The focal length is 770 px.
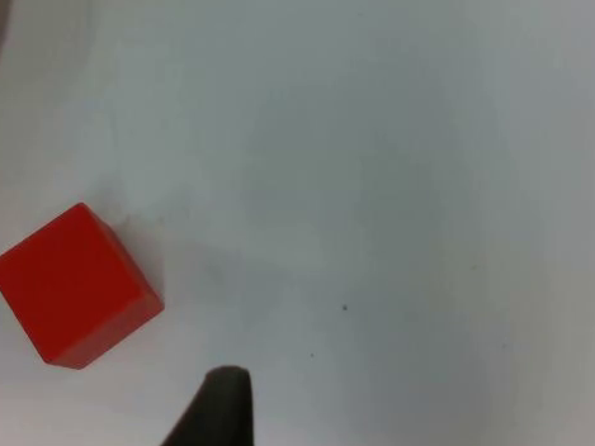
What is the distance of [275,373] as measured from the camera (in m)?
0.358

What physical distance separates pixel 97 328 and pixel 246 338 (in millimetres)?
76

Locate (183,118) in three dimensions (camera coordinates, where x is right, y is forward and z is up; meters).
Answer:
(-0.058, 0.391, 0.053)

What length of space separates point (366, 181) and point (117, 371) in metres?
0.149

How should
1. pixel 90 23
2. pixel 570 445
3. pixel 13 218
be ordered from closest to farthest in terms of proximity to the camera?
pixel 570 445 → pixel 13 218 → pixel 90 23

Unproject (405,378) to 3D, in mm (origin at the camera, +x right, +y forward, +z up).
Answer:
(49, 357, -71)

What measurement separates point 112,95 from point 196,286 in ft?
0.361

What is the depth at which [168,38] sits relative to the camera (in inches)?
15.87

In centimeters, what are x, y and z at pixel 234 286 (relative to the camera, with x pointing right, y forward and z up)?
(-3.0, 36.9, -3.1)

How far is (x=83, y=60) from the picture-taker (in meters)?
0.401

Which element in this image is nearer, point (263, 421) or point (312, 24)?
point (263, 421)

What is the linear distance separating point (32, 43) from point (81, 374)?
0.174 m

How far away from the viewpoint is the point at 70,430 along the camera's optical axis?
13.91 inches

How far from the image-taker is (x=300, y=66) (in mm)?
398

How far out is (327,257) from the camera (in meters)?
0.372

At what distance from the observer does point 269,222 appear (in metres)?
0.377

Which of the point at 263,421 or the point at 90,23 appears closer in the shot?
the point at 263,421

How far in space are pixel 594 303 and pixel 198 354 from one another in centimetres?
18.5

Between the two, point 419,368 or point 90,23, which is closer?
point 419,368

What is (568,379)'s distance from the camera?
1.168 feet

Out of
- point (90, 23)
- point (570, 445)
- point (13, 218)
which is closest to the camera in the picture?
point (570, 445)

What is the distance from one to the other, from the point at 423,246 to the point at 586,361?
0.089 metres

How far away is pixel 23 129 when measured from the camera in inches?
15.40
